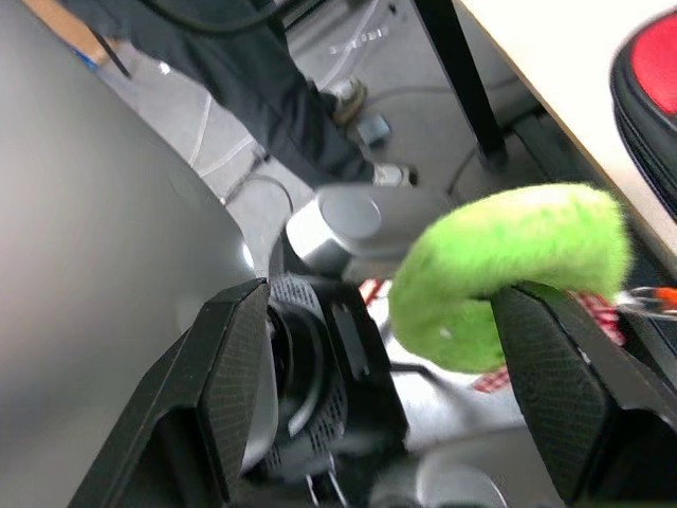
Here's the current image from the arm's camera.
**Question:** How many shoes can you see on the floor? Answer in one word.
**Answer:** Two

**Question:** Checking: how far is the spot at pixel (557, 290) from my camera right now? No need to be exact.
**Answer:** Around 8 cm

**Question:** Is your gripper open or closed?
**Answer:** My gripper is open, with its two fingers spread apart.

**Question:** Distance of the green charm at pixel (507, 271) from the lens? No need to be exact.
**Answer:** Around 9 cm

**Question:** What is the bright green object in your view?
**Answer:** It is a fuzzy, curved object that looks like a plush toy or charm.

